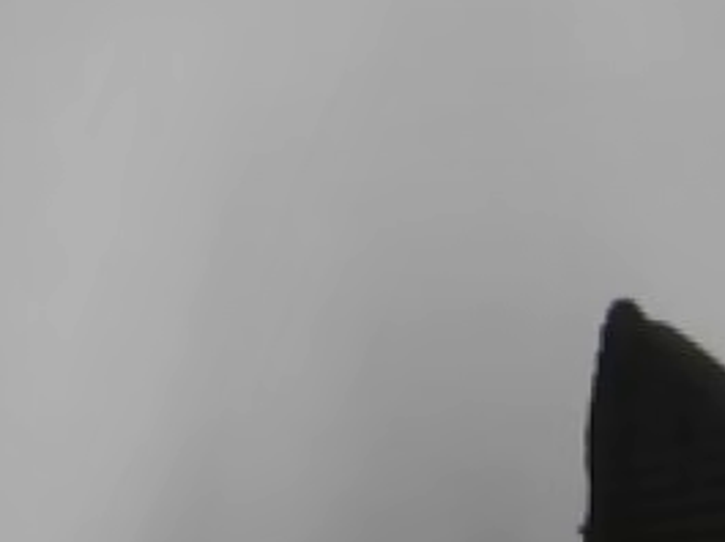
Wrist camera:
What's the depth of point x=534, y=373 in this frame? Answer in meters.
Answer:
It's 0.366m away.
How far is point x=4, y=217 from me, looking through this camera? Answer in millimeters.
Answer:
Looks like 372mm.
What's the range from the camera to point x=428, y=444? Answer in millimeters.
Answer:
I'd say 353mm.
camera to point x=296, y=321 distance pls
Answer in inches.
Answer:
Close to 14.4in.
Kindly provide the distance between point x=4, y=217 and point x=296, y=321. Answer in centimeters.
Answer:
roughly 8.8cm
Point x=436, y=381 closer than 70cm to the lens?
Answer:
Yep
